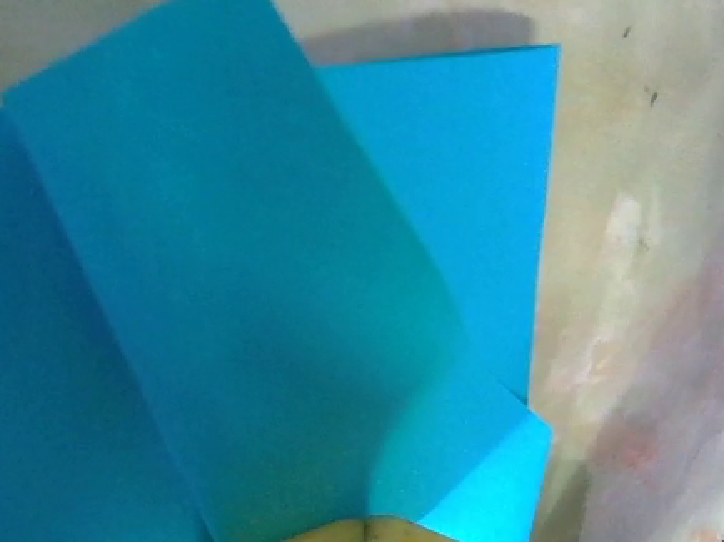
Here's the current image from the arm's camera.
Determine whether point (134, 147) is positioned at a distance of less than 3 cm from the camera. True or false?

false

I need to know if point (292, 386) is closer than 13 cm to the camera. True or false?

true

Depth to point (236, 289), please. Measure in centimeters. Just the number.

6.6

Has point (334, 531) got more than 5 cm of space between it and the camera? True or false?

true

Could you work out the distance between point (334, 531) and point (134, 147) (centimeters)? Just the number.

5.4

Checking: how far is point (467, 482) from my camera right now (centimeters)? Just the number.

10.2

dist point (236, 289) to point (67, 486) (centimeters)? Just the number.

2.4

